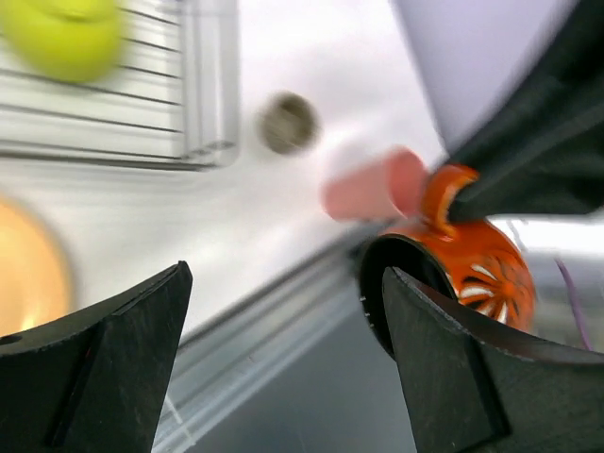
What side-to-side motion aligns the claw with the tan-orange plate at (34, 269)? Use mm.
222 millimetres to the left, roughly.
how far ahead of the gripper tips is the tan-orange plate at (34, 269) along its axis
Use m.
That'd be 0.087 metres.
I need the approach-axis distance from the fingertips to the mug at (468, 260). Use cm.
Still 0.8 centimetres.
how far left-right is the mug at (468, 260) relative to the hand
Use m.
Looks like 0.077 metres to the right.
